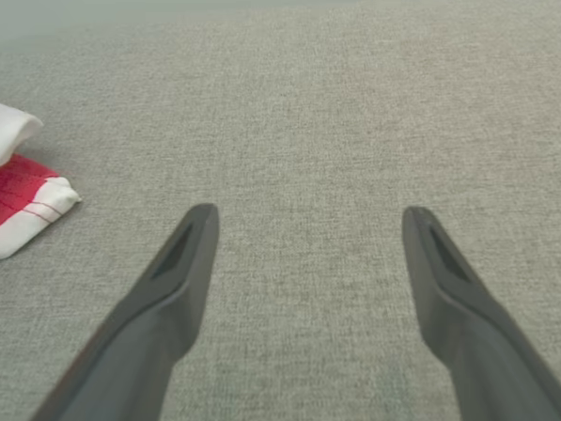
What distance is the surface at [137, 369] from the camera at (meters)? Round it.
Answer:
Looks like 0.07 m.
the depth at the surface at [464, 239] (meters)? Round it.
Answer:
Roughly 0.16 m.
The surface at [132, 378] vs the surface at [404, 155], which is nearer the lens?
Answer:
The surface at [132, 378] is nearer.
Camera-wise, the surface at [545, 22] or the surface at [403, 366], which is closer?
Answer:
The surface at [403, 366] is nearer.
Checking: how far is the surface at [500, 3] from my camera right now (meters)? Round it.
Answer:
The camera is 0.31 m from the surface at [500, 3].
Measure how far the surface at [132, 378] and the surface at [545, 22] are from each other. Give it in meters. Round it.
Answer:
Around 0.32 m, point to point.
